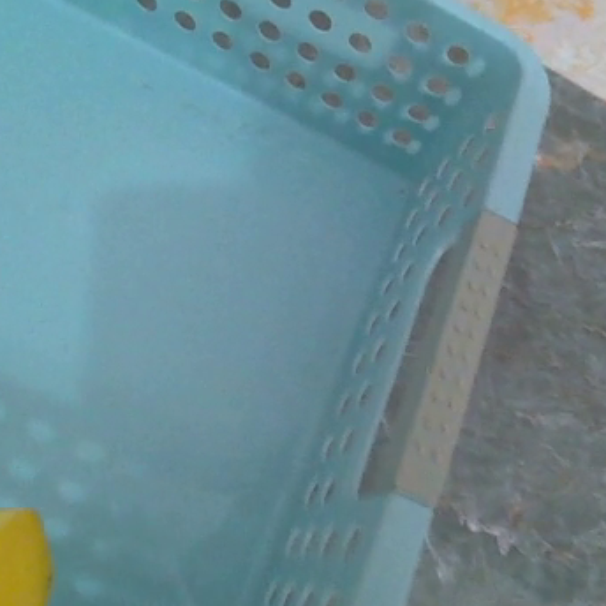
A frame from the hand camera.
The pale blue perforated plastic basket @ (161, 148), left or right of the fingertips, and how much? No need to be exact.
82 mm to the left
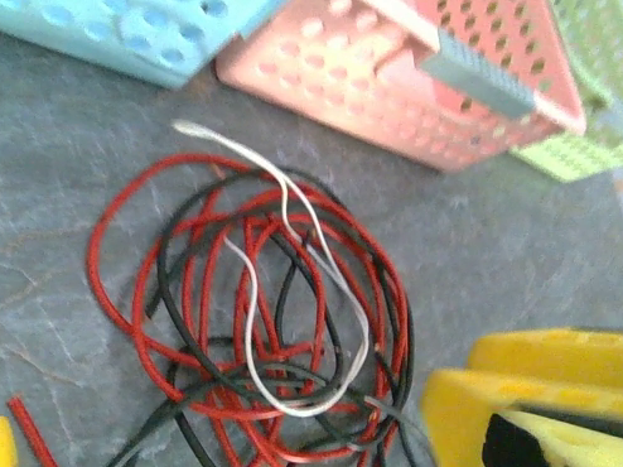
The pink basket @ (370, 56), left or right of the fingertips, and how much? No need to be exact.
53 mm to the right
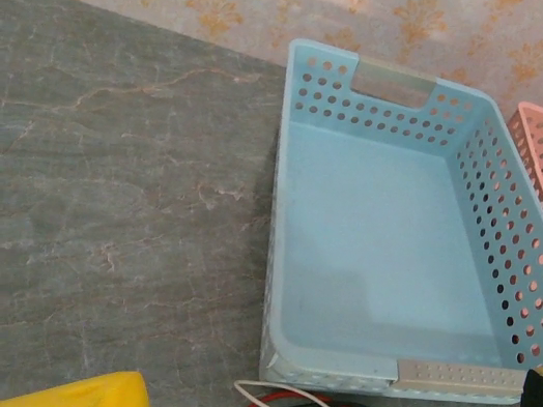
The pale blue perforated plastic basket @ (420, 283), left or right of the fingertips, and how much? No need to be exact.
74 mm to the right
